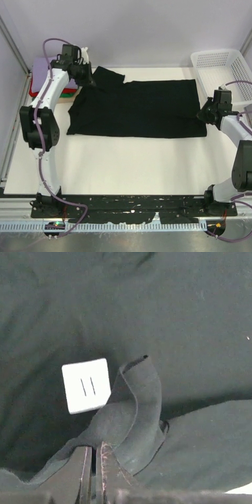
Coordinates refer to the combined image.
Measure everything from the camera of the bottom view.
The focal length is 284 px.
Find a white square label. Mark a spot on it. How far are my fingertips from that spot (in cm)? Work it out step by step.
Where the fingertips would meet: at (91, 445), depth ≈ 14.9 cm
White square label: at (86, 385), depth ≈ 30.3 cm
Forward = object depth - fingertip depth = 30.3 - 14.9 = 15.4 cm
Right of the fingertips ≈ -0.8 cm
Down from the fingertips ≈ -4.4 cm
Distance = √(forward² + right² + down²) = √(15.4² + (-0.8)² + (-4.4)²) = 16.0 cm
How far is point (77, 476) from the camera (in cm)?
9.3
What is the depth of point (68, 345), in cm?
28.8
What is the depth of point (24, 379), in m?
0.28
